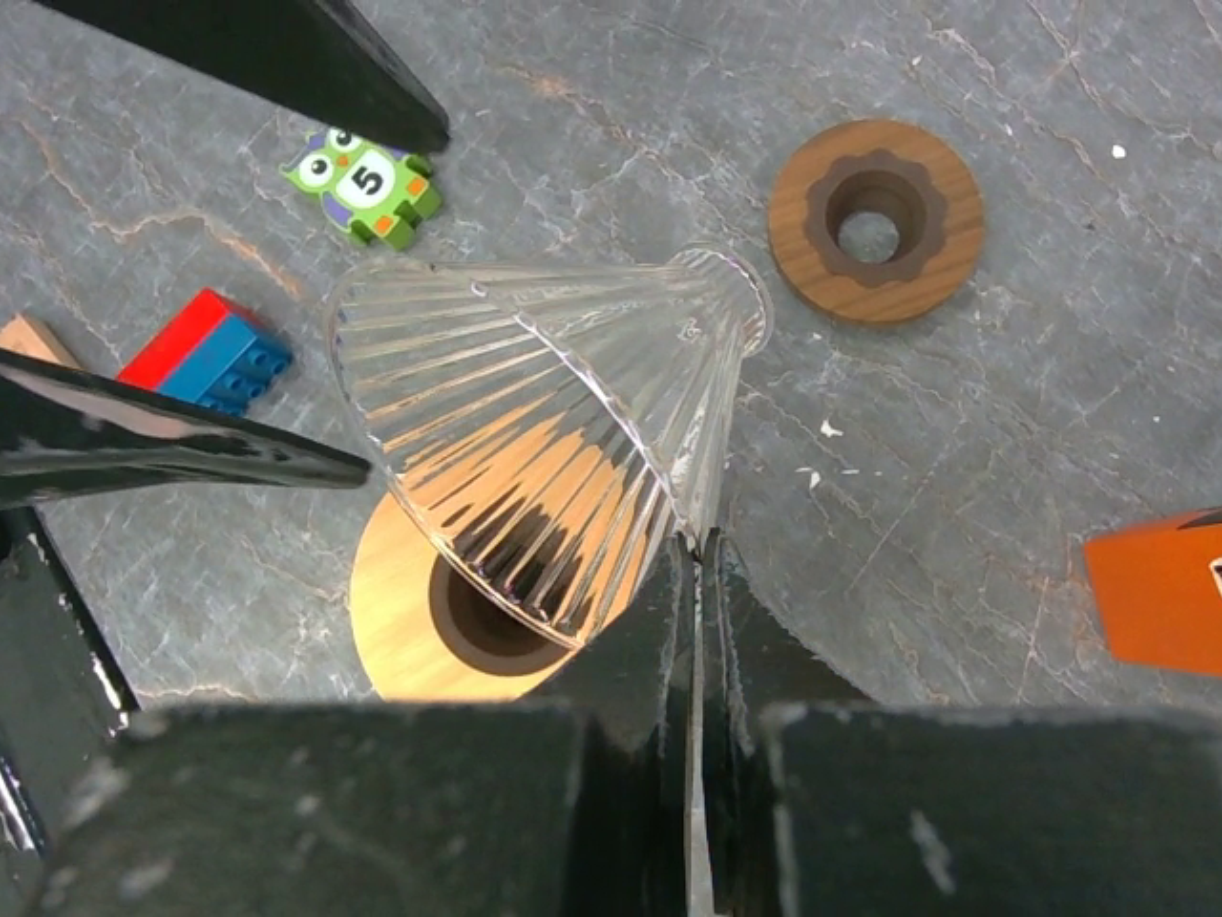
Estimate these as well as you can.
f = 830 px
Planning a pinch grasp on the round wooden collar at (873, 167): how wide is it, in meters?
0.099
Estimate the distance from the camera to the round wooden collar at (873, 167). (Unit: meters)
0.385
